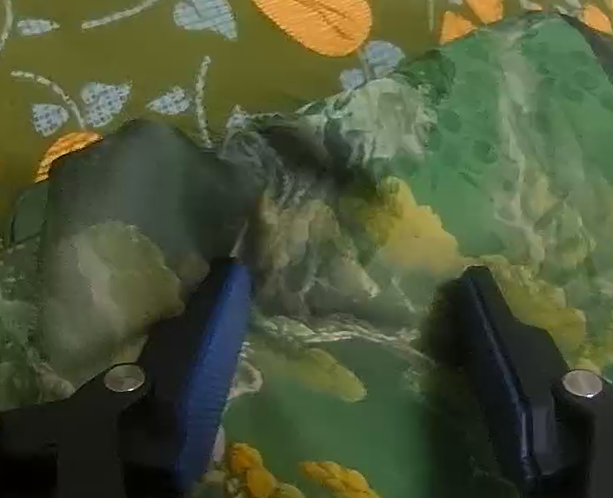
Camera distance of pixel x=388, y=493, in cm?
about 9.6 centimetres

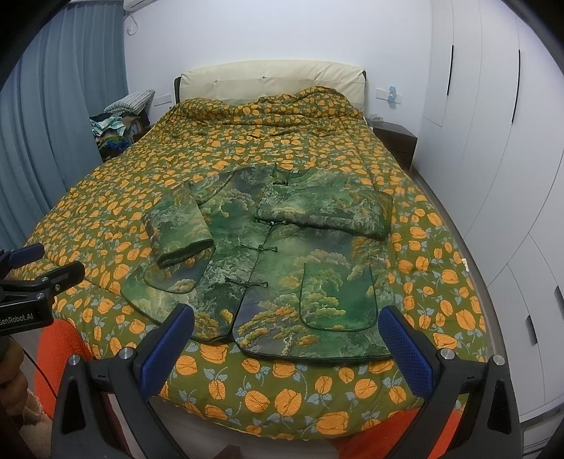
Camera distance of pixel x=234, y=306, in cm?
about 36.4 centimetres

